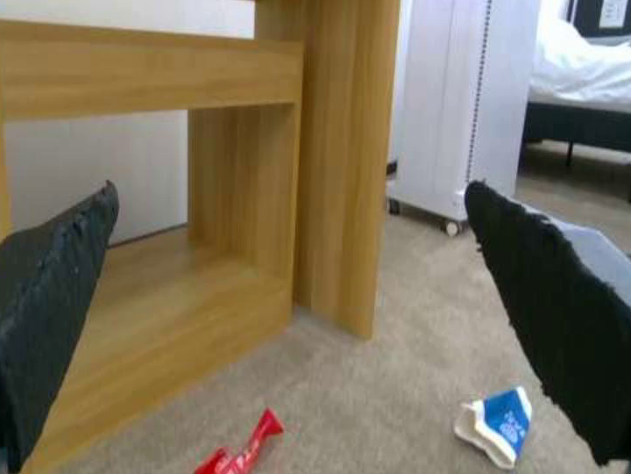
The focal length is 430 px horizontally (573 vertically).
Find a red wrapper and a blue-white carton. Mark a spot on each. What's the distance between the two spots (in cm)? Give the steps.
Red wrapper: at (240, 460), depth ≈ 61.0 cm
Blue-white carton: at (495, 424), depth ≈ 69.3 cm
Offset in the image plane ≈ 41.5 cm
Depth offset = 69.3 - 61.0 = 8.3 cm
Total distance = sqrt(offset in the image plane^2 + depth offset^2) = sqrt(41.5^2 + 8.3^2) = 42.3 cm
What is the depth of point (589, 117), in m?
2.23
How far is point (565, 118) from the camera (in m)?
2.31
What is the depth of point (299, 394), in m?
0.79
